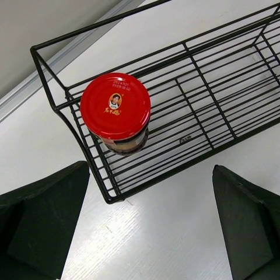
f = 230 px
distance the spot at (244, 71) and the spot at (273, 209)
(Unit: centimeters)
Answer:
~52.4 cm
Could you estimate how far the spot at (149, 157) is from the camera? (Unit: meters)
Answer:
~0.482 m
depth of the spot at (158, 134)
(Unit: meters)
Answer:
~0.491 m
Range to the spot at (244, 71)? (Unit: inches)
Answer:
~20.4 in
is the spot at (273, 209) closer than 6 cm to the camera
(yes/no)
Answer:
No
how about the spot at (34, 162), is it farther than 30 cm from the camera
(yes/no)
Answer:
Yes
